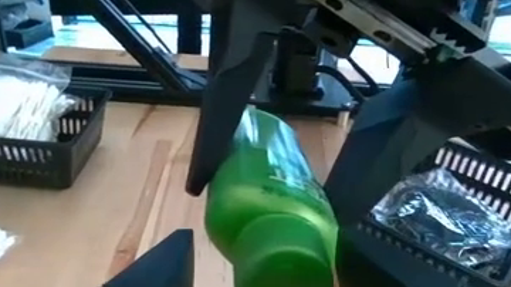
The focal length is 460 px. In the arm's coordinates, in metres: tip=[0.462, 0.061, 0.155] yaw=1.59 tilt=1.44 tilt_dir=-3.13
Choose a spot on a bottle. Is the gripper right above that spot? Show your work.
Bottle: pixel (268, 213)
Going straight down, the gripper lands at: (275, 243)
Gap right in the picture ≈ -0.001 m
Gap up in the picture ≈ 0.004 m
Picture right, in the arm's axes = (cos(yaw), sin(yaw)) = (cos(1.59), sin(1.59)) = (-0.019, 1.000)
Picture up, in the arm's axes = (-sin(yaw), cos(yaw)) = (-1.000, -0.019)
Move = gap right * picture right + gap up * picture up = -0.001 * (-0.019, 1.000) + 0.004 * (-1.000, -0.019) = (-0.004, -0.001) m
Target = tip + move = (0.462, 0.061) + (-0.004, -0.001) = (0.458, 0.060) m
Distance to move = sqrt((-0.004)^2 + (-0.001)^2) = 0.004 m
Lined up (within 0.02 m)? 0.004 < 0.02, so yes
